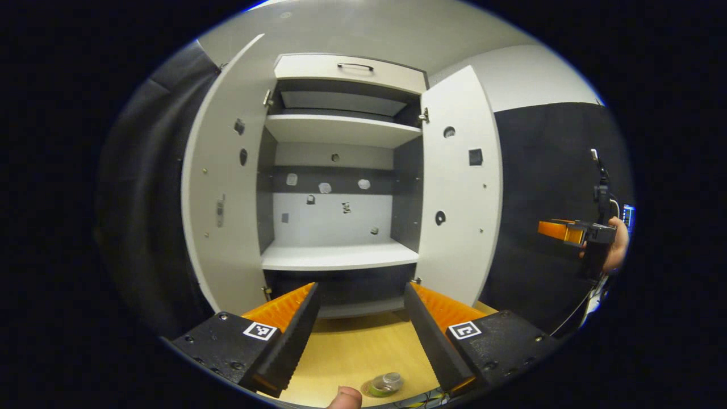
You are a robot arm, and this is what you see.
Depth reading at the white cabinet at (339,256)?
about 527 mm
Is distance camera to pixel (414,313) smaller than 59 mm?
no
What's nearer the camera in this picture, pixel (222,146) or pixel (482,195)?
pixel (222,146)
Depth reading at pixel (366,184)?
about 724 mm
How much farther from the camera is pixel (395,109) than pixel (396,94)?
about 142 mm
From where this photo was taken, how far away is pixel (260,274)?
about 377 mm
